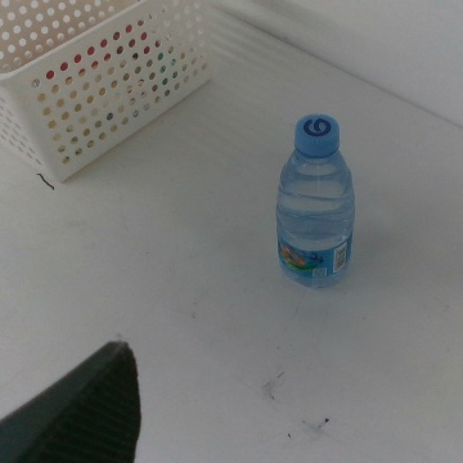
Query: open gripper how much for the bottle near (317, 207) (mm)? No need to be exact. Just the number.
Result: 60
